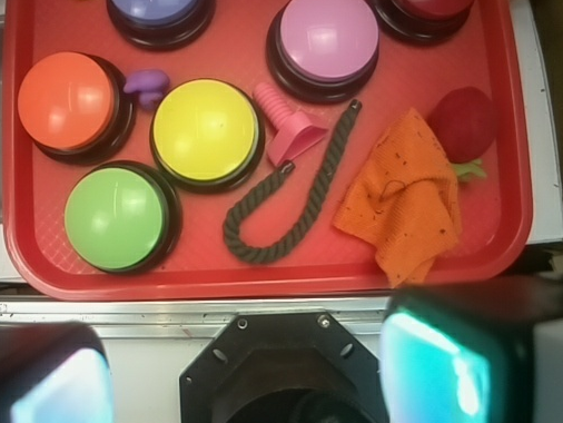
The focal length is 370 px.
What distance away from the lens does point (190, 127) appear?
250 millimetres

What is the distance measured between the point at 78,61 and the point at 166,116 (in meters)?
0.074

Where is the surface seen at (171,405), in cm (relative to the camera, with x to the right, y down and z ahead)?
(-8.4, 15.1, 27.2)

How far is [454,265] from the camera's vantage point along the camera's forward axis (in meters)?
0.293

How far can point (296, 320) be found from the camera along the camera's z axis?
0.883ft

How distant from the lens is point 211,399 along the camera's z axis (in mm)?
254

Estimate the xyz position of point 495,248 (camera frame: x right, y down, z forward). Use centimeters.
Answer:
(17.1, 3.0, 29.7)

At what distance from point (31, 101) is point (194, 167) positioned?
12.3 centimetres

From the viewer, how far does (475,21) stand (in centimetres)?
30.9

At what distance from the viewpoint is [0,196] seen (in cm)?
27.1

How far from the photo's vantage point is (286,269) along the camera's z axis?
0.285 m

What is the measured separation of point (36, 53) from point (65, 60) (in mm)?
65

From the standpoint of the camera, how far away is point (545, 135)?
1.036 ft

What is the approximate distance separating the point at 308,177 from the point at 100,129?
6.24 inches

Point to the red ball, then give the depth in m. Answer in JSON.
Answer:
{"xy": [464, 123], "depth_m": 0.265}
